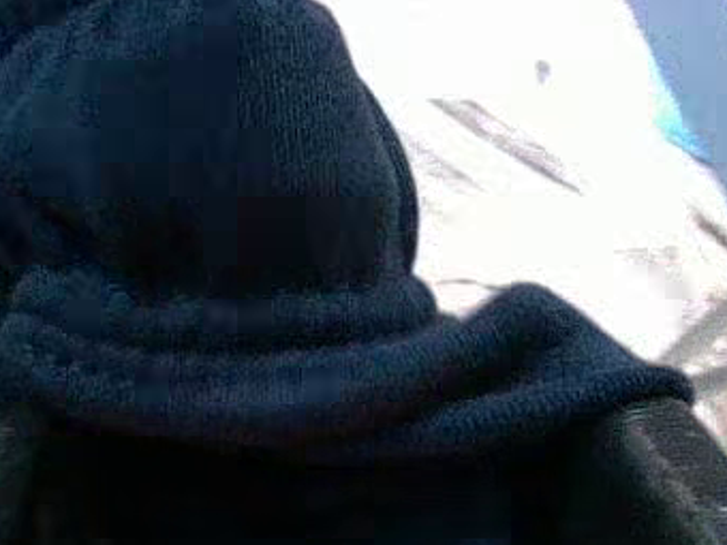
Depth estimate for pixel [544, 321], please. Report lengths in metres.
Approx. 0.081 meters

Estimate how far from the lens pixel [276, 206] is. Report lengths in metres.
Approx. 0.078 meters

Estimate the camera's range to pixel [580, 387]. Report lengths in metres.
Approx. 0.078 meters

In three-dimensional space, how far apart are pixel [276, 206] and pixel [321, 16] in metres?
Approx. 0.020 meters

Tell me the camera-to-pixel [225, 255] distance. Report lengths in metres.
Approx. 0.079 meters

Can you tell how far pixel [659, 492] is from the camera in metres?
Approx. 0.071 meters

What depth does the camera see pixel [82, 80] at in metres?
Approx. 0.080 meters

